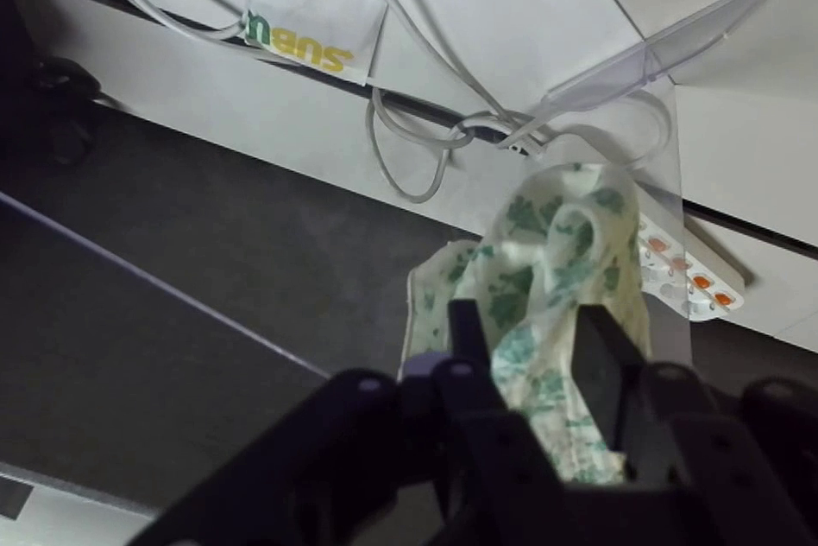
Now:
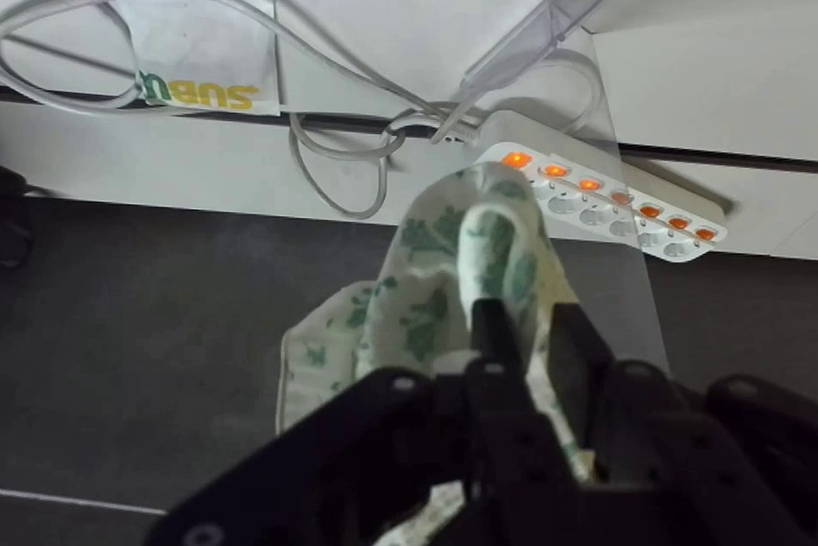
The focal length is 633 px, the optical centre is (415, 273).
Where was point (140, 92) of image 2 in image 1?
[242, 30]
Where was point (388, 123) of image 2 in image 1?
[462, 119]
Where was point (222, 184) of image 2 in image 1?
[285, 138]
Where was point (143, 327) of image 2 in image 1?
[176, 253]
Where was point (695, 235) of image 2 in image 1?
[714, 298]
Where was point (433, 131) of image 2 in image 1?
[502, 137]
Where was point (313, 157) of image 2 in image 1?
[385, 132]
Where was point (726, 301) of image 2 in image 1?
[724, 368]
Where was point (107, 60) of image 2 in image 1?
out of view
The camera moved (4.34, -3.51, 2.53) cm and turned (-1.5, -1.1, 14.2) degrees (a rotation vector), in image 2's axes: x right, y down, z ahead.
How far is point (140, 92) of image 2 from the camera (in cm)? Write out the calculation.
In image 1: (242, 30)
Lens distortion: small
Without the rotation = (242, 30) rotated by (1.5, 1.1, -14.2) degrees = (197, 61)
Disparity in x = 197 - 140 = 57 px
Pixels from centre = 197 - 415 = -218 px
Depth = (focal length × move right - pixels from centre × move ahead) / disparity = (633 × 4.34 - (-218) × 2.53) / 57 = (2747.22 - (-551.54)) / 57 = 3298.76 / 57 = 57.9 cm
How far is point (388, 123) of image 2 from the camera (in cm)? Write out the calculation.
In image 1: (462, 119)
Lens distortion: small
Without the rotation = (462, 119) rotated by (1.5, 1.1, -14.2) degrees = (433, 93)
Disparity in x = 433 - 388 = 45 px
Pixels from centre = 433 - 415 = 18 px
Depth = (focal length × move right - pixels from centre × move ahead) / disparity = (633 × 4.34 - 18 × 2.53) / 45 = (2747.22 - 45.54) / 45 = 2701.68 / 45 = 60.0 cm
